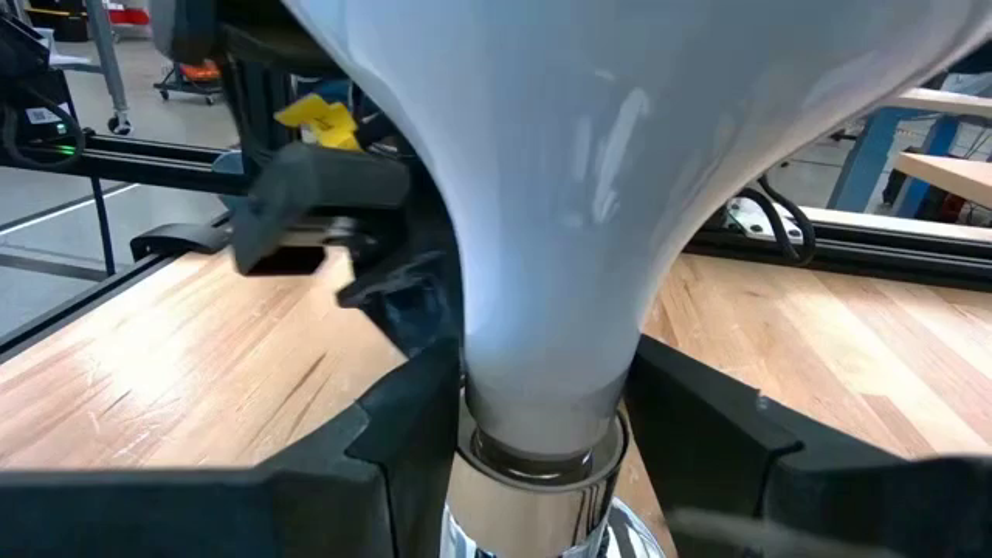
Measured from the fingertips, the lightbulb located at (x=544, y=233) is 4.7 cm away.
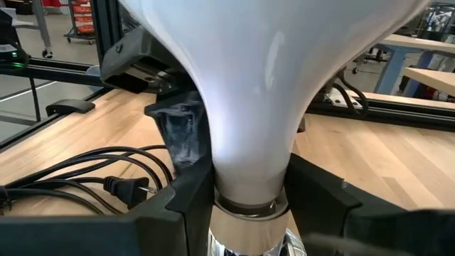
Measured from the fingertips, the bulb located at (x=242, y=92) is 5.1 cm away.
